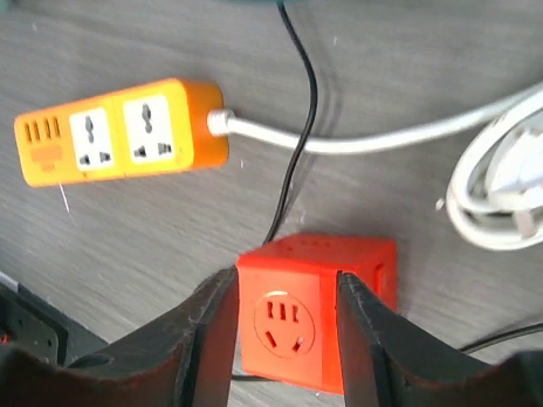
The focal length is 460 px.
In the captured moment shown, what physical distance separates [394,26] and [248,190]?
11.7 centimetres

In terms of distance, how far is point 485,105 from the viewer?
19.8 cm

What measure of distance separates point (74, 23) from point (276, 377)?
274mm

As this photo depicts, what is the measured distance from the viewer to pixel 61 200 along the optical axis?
36.3cm

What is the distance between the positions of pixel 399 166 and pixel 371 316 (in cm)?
13.7

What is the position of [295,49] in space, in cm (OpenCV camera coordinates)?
(1.3, -8.0, 24.2)

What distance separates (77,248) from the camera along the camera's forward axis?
1.187 ft

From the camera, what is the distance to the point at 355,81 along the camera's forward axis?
228mm

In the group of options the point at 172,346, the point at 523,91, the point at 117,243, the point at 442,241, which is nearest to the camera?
the point at 172,346

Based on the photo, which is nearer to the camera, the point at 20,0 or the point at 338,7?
the point at 338,7

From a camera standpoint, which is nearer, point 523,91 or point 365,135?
point 523,91

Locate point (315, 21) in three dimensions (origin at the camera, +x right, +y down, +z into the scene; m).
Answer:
(0.022, -0.092, 0.235)

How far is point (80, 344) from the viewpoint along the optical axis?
1.249 feet

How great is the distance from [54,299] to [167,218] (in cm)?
15.8

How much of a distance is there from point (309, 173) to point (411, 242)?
0.065 meters

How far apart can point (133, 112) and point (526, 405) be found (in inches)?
10.32

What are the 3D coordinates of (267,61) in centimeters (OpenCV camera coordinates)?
(-0.2, -7.7, 25.2)

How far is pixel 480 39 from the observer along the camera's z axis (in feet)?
0.645

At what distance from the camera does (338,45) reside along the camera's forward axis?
23.0 cm

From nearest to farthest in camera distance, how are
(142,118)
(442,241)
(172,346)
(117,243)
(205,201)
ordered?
(172,346), (442,241), (142,118), (205,201), (117,243)

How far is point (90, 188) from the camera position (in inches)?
13.50

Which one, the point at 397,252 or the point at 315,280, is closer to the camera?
the point at 315,280

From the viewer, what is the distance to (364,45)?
223 millimetres
